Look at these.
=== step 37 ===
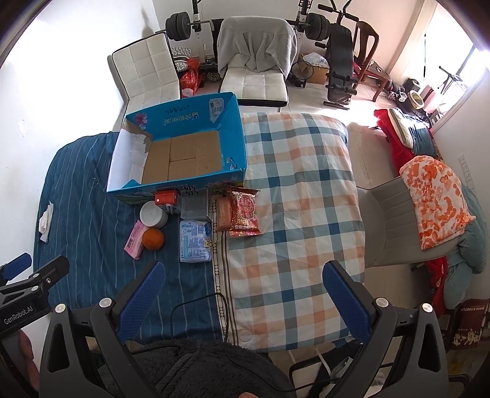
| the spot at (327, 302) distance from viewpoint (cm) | 28.7 |
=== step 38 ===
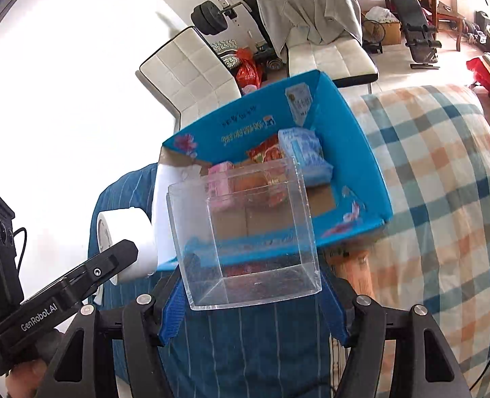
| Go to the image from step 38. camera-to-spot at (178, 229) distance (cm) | 9.6 |
